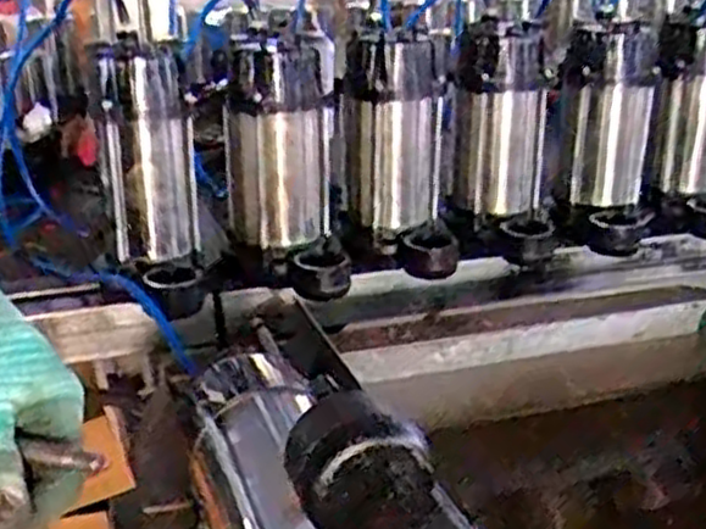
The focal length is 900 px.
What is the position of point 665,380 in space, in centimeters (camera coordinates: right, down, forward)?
(31.3, 11.7, 90.5)

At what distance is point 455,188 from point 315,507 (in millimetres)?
639

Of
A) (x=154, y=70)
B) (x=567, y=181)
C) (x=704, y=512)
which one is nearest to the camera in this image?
(x=154, y=70)

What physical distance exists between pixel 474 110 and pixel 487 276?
0.180 metres

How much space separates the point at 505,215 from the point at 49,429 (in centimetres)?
63.9

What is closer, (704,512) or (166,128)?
(166,128)

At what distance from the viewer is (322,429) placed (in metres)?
0.367

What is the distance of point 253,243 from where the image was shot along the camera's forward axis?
902 mm

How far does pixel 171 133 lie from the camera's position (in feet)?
2.679

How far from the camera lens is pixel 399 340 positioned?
2.594 feet

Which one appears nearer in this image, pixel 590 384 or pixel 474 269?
pixel 590 384

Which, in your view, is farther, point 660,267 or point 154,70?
point 660,267

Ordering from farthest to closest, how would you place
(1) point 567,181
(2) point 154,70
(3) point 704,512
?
(1) point 567,181 → (3) point 704,512 → (2) point 154,70

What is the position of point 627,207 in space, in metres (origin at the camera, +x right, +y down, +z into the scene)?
(0.298, -0.062, 0.980)

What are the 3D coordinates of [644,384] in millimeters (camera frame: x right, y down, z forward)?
(288, 119, 895)

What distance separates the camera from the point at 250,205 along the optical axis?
0.871 m

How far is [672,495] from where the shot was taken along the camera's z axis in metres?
0.920

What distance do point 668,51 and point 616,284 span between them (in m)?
0.264

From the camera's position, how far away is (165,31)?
113.7cm

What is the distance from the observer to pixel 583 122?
3.165ft

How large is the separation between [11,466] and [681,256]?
2.642 feet

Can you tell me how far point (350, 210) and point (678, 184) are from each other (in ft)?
1.313

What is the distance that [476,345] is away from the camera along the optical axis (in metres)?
0.805
